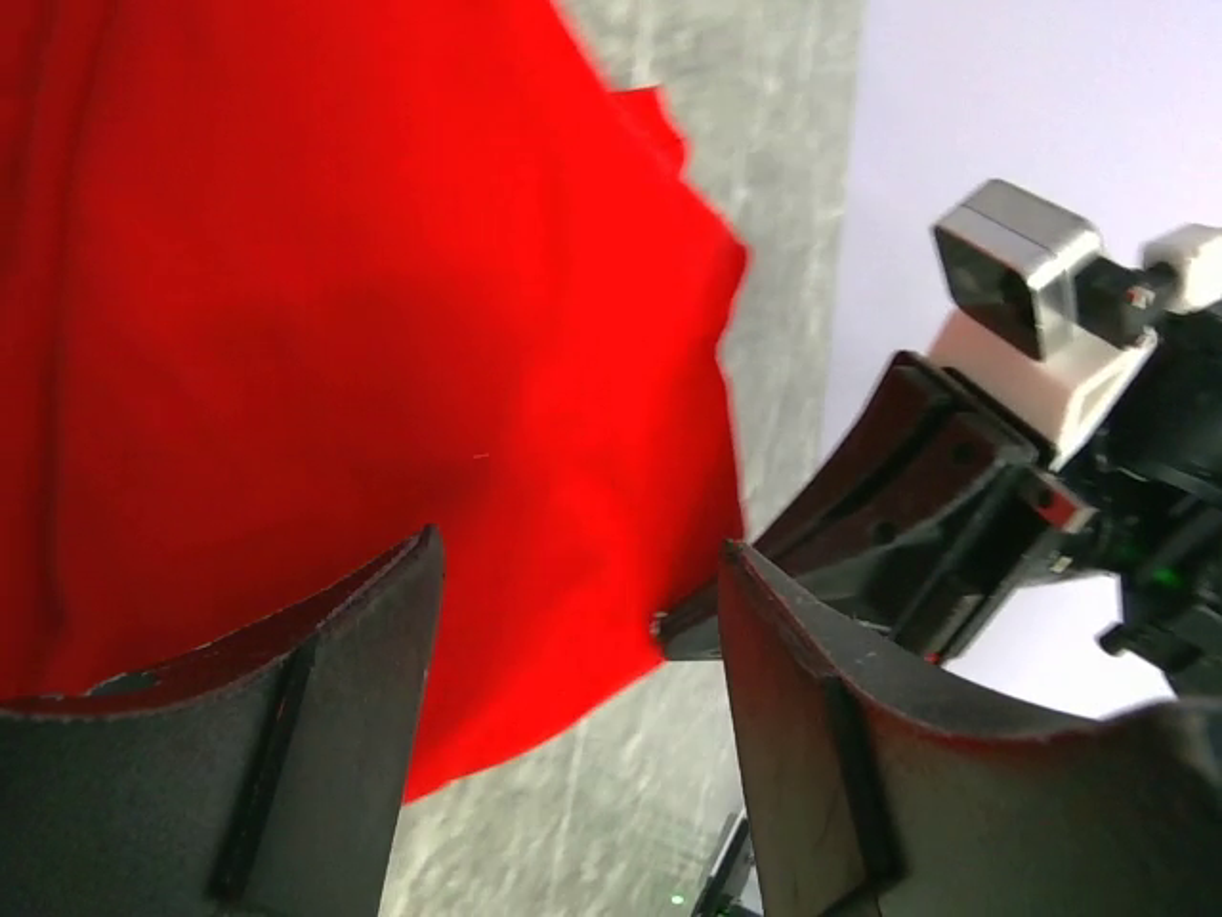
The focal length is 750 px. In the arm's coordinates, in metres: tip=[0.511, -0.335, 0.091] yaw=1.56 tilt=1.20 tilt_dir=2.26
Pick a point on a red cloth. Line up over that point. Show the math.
Red cloth: at (358, 276)
Where the gripper would land: (385, 514)
Gap right in the image ≈ -0.004 m
Gap up in the image ≈ 0.053 m
Image right, in the arm's axes = (cos(yaw), sin(yaw)) = (cos(1.56), sin(1.56)) = (0.011, 1.000)
Image up, in the arm's axes = (-sin(yaw), cos(yaw)) = (-1.000, 0.011)
Move = gap right × image right + gap up × image up = -0.004 × (0.011, 1.000) + 0.053 × (-1.000, 0.011) = (-0.053, -0.003) m
New position = tip + move = (0.511, -0.335) + (-0.053, -0.003) = (0.458, -0.338) m
Length of the move = √((-0.053)² + (-0.003)²) = 0.053 m
Lined up before moving (within 0.02 m)? 0.053 ≥ 0.02, so no
